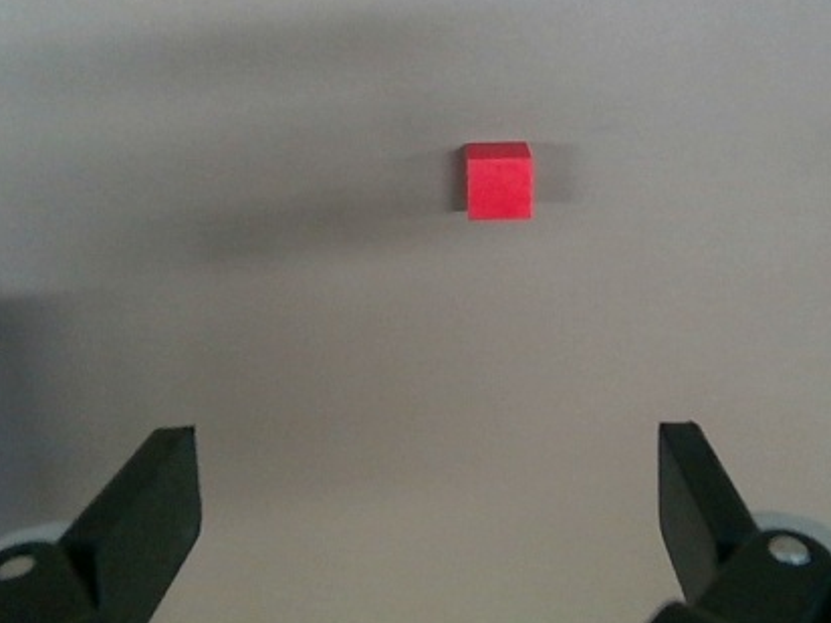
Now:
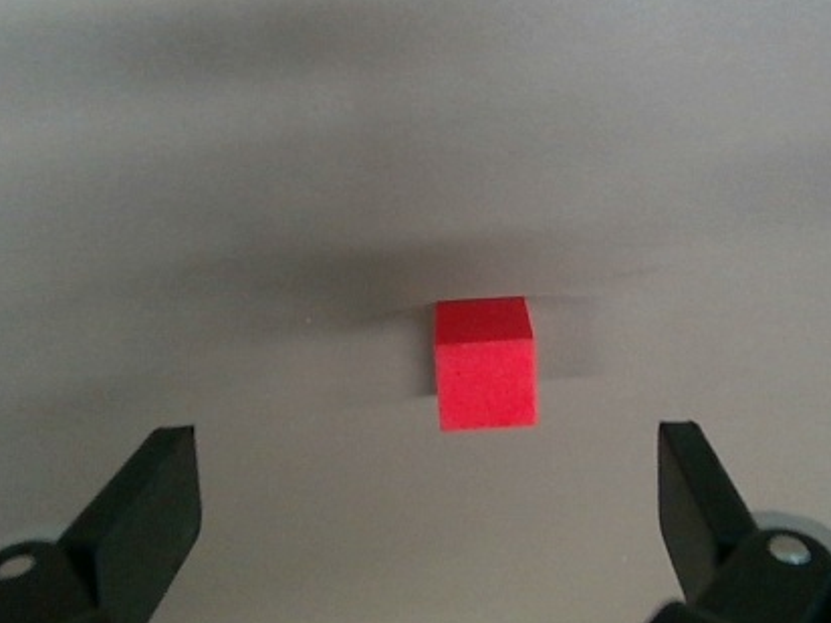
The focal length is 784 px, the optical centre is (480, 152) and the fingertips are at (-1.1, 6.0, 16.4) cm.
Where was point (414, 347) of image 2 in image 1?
[446, 174]
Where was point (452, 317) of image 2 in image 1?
[475, 149]
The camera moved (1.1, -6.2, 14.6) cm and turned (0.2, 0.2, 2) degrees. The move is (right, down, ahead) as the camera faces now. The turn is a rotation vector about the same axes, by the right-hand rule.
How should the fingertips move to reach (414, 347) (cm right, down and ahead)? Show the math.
Match in image 1: (446, 174)
Lens distortion: small
Without the rotation = (446, 174) rotated by (-0.2, -0.2, -2) degrees = (444, 178)
Parallax in y = 178 - 347 = -169 px
Pixels from centre = 178 - 152 = 26 px
Depth = (focal length * move down - pixels from centre * move ahead) / parallax = (784 * (-6.2) - 26 * 14.6) / (-169) = (-4860.8 - 379.6) / (-169) = -5240.4 / (-169) = 31.0 cm
Right of the camera = (x - centre x) * depth / focal length = (414 - 480) * 31.0 / 784 = -2.6 cm
Down from the camera = (y - centre y) * depth / focal length = (347 - 152) * 31.0 / 784 = 7.7 cm
Offset = (right, down, depth) - fingertips = (-2.6, 7.7, 31.0) - (-1.1, 6.0, 16.4) = (-1.5, 1.7, 14.6) cm
Between the fingers? no
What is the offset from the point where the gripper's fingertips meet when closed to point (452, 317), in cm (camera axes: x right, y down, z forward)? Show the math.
Match in image 1: (475, 149)
Lens distortion: small
Without the rotation = (475, 149) rotated by (-0.2, -0.2, -2) degrees = (472, 152)
Parallax in y = 152 - 317 = -165 px
Pixels from centre = 152 - 152 = 0 px
Depth = (focal length * move down - pixels from centre * move ahead) / parallax = (784 * (-6.2) - 0 * 14.6) / (-165) = (-4860.8 - 0) / (-165) = -4860.8 / (-165) = 29.5 cm
Right of the camera = (x - centre x) * depth / focal length = (452 - 480) * 29.5 / 784 = -1.1 cm
Down from the camera = (y - centre y) * depth / focal length = (317 - 152) * 29.5 / 784 = 6.2 cm
Offset = (right, down, depth) - fingertips = (-1.1, 6.2, 29.5) - (-1.1, 6.0, 16.4) = (0.0, 0.2, 13.1) cm
Between the fingers? no
